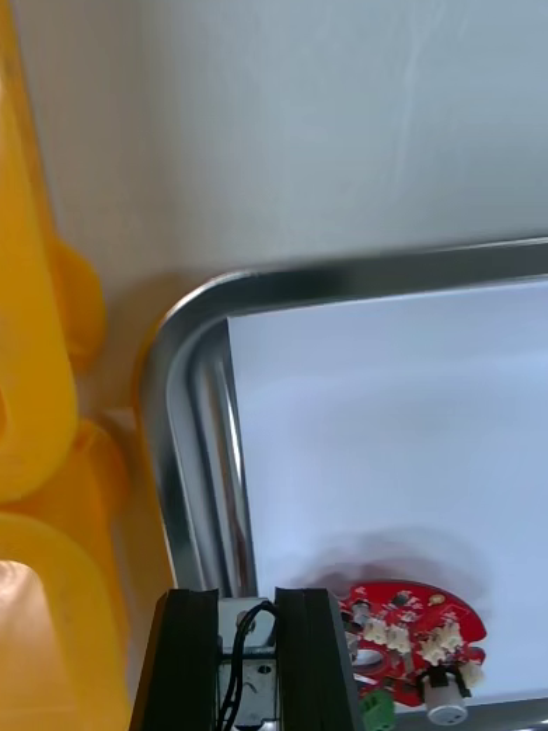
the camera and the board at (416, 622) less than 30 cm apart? yep
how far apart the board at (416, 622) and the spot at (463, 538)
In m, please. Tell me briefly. distance from the board at (416, 622) to the spot at (463, 538) is roughly 0.039 m
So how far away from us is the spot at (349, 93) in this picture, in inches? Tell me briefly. The distance between the lens and the spot at (349, 93) is 6.4 in.
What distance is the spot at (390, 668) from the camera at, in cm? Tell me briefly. From where the picture was taken, the spot at (390, 668) is about 24.4 cm away.
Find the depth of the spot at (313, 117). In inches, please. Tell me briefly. From where the picture was taken, the spot at (313, 117) is about 6.5 in away.
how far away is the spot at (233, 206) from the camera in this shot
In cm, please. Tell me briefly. The z-distance from the camera to the spot at (233, 206) is 17.3 cm.
